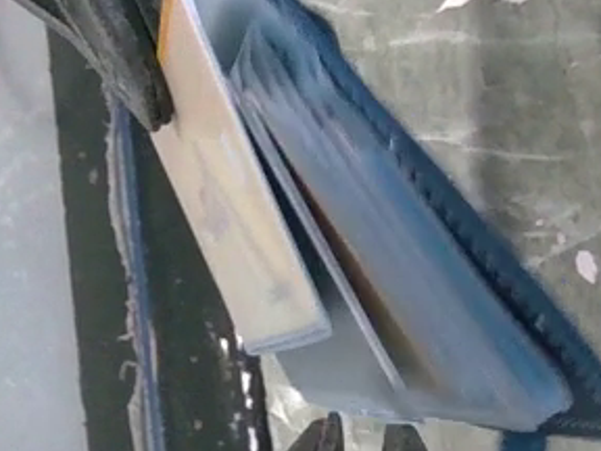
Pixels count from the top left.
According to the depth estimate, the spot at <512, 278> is 13 cm from the camera.
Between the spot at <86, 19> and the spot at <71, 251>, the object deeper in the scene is the spot at <71, 251>.
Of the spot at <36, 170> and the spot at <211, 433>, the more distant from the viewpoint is the spot at <36, 170>.
